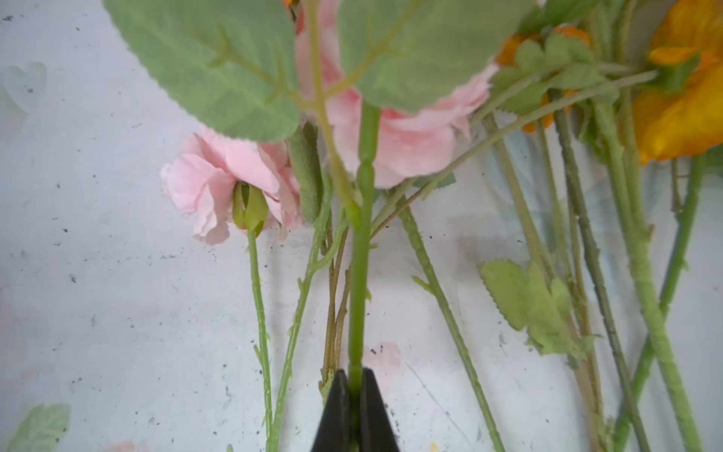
Can you estimate how far the surface at column 299, row 429 is from the surface at column 382, row 429 (cm)? Tell me briefly.
Answer:
Straight line: 12.2 cm.
Which is nearest the camera out of the surface at column 382, row 429 and the surface at column 146, row 403? Tell me briefly.
Answer:
The surface at column 382, row 429 is closer.
What's the camera depth reading for the surface at column 299, row 429 (cm)? Tell me briefly.
Answer:
Depth: 15.8 cm.
Say which is more distant from the camera: the surface at column 199, row 112 or the surface at column 492, row 358. Tell me briefly.
Answer:
The farther one is the surface at column 492, row 358.
how far between the surface at column 494, row 365 and the surface at column 615, row 294
Measure in cm. Tell me briefly.
Answer:
~8.0 cm
Report the depth value at the surface at column 615, row 294. Measure in cm. Tell me briefly.
Answer:
I'd estimate 14.9 cm.
Does the surface at column 494, row 365 lie beyond 30 cm of the camera? Reply YES or NO.
Answer:
NO
